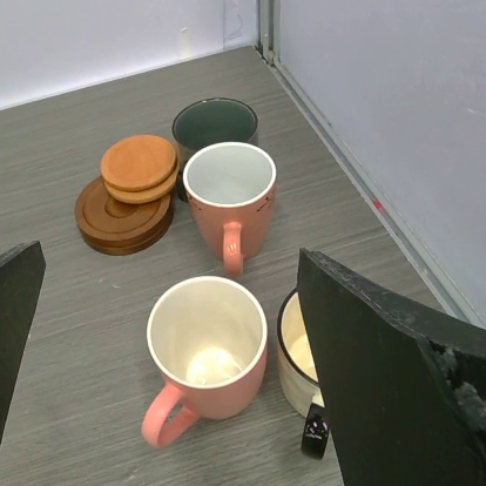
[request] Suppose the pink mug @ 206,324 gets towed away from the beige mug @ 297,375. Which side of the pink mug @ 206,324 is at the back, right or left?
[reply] right
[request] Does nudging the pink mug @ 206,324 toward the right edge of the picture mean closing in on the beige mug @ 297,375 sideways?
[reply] yes
